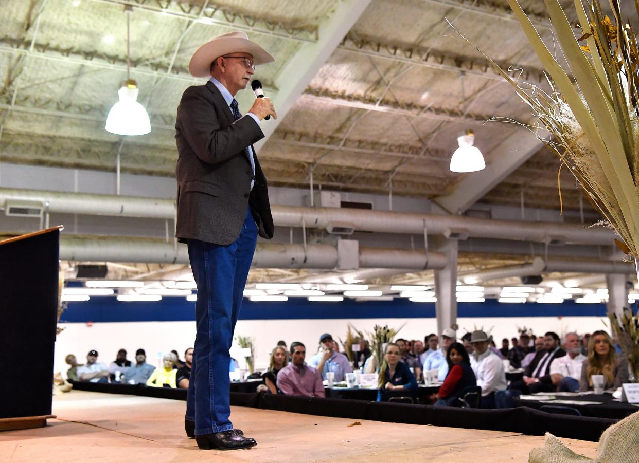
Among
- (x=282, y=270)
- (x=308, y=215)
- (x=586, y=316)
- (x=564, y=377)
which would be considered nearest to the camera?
(x=564, y=377)

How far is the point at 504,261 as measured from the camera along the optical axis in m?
17.9

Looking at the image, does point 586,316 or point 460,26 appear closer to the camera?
point 460,26

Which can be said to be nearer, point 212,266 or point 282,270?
point 212,266

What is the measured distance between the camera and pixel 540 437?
6.03 ft

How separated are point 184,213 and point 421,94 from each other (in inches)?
315

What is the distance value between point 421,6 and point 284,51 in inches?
66.9

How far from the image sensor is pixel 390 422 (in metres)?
2.46

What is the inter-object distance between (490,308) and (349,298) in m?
5.12

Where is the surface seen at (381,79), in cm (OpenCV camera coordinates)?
(83, -203, 902)

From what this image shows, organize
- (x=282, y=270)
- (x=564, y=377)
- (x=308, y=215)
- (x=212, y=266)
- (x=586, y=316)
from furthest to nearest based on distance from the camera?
(x=586, y=316)
(x=282, y=270)
(x=308, y=215)
(x=564, y=377)
(x=212, y=266)

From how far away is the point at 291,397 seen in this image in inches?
120

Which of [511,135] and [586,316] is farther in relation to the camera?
[586,316]

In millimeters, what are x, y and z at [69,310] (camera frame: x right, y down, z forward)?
(-6514, 2066, 17641)

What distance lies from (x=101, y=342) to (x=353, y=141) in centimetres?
1100

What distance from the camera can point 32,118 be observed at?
8734 millimetres

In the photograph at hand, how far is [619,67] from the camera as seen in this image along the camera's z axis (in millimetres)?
1143

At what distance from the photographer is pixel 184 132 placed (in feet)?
6.43

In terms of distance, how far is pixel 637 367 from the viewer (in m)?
4.44

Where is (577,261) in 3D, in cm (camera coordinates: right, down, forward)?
(509, 60, 1336)

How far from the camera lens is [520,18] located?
1.12 metres

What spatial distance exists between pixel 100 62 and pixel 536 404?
5782 mm

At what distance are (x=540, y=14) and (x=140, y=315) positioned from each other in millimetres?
14103
